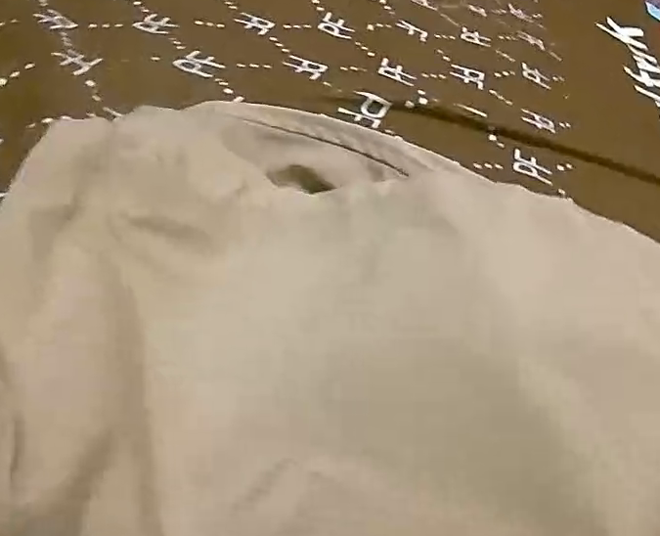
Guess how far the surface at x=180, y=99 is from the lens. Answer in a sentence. The z-distance from the camera to the surface at x=180, y=99 is 38.2 cm.
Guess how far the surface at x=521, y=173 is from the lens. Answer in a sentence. The z-distance from the camera to the surface at x=521, y=173 is 42.2 cm.
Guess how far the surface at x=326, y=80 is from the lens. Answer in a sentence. The z-distance from the camera to the surface at x=326, y=80 is 45.5 cm.
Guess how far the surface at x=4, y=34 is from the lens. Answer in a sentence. The z-distance from the camera to the surface at x=4, y=34 is 40.4 cm.
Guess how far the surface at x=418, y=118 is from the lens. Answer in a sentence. The z-distance from the camera to the surface at x=418, y=118 is 44.3 cm.
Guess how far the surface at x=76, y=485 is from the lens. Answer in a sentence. The z-distance from the camera to the surface at x=76, y=485 is 15.7 cm.
